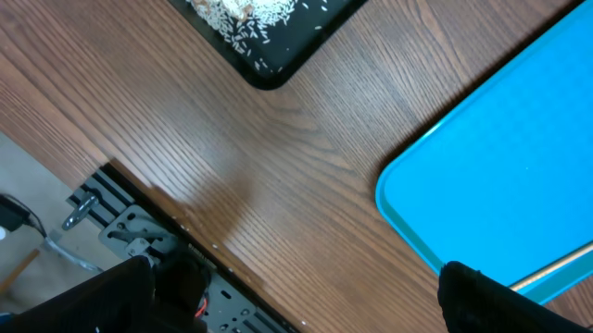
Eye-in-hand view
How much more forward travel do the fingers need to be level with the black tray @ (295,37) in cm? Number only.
25.2

